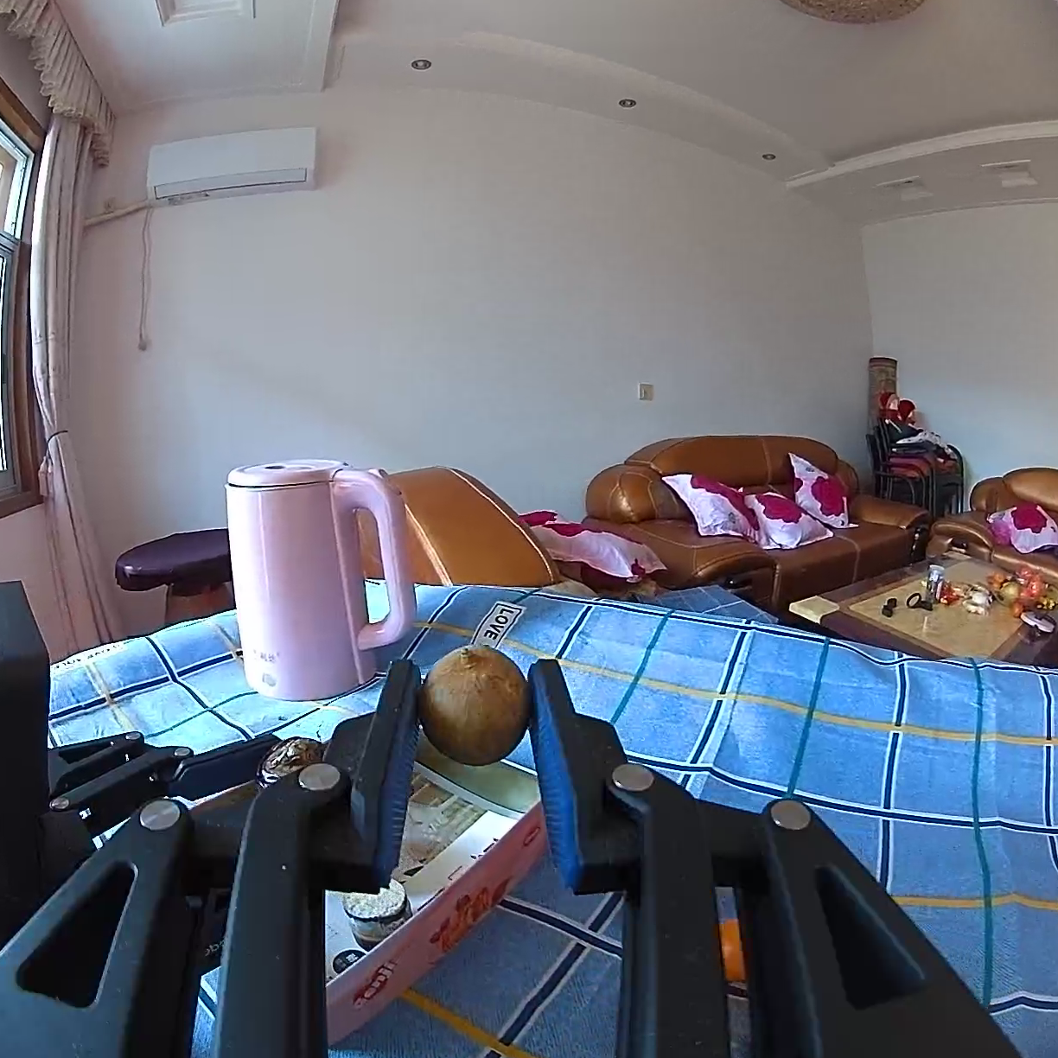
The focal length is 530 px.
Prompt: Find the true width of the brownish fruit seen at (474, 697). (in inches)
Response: 0.9 inches

